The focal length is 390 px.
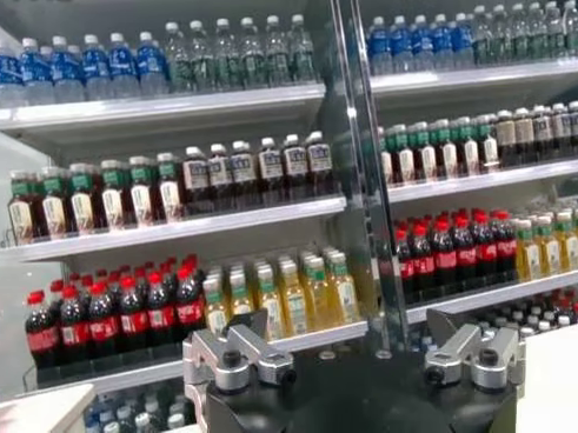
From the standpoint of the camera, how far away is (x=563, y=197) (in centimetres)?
149.7

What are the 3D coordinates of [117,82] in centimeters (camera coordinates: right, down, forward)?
(-45.9, -35.9, 109.0)

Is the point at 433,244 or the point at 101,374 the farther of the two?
the point at 433,244

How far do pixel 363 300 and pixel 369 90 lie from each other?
571 millimetres

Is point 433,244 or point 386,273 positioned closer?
point 386,273

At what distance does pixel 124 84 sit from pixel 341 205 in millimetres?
678

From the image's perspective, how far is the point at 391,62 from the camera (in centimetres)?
116.5

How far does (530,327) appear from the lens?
1.184 m

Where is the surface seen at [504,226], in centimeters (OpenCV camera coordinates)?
(67.6, 3.1, 115.8)

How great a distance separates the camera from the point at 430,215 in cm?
137.2

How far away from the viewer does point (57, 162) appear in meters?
1.316

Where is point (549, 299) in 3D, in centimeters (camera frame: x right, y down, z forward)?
(93.0, 29.6, 129.7)

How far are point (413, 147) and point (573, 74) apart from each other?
66.5 cm

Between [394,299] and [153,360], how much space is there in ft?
2.119

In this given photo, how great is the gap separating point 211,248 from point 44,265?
53.0cm

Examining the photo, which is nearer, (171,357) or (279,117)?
(171,357)

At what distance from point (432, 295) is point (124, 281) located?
2.834ft

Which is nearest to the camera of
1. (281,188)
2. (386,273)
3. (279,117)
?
(386,273)

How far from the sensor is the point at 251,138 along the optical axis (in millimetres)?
1359

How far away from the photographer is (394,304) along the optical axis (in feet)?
3.248

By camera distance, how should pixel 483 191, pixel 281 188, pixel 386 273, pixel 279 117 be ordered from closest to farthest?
pixel 386 273
pixel 281 188
pixel 279 117
pixel 483 191

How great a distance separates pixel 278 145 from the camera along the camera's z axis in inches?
52.20

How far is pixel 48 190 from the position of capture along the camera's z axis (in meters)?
1.054
